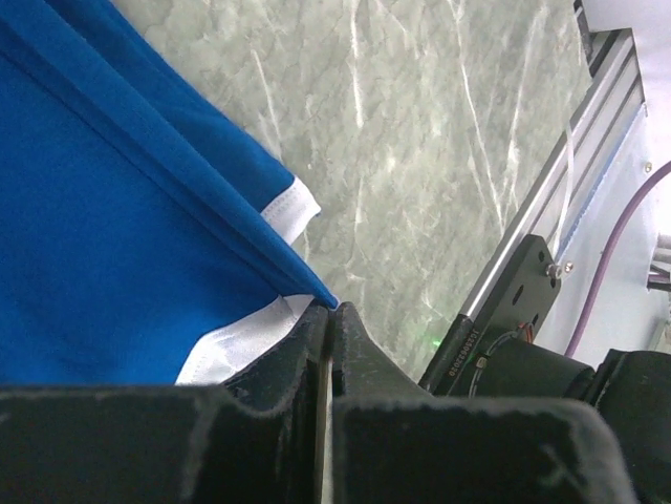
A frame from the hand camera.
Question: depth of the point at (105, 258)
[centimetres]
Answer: I'd estimate 14.4 centimetres.

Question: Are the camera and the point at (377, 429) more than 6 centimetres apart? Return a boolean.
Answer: False

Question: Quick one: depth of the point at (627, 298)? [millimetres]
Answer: Maybe 480 millimetres.

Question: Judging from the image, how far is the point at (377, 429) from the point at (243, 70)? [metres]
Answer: 0.156 metres

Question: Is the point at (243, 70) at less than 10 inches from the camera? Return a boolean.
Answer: True

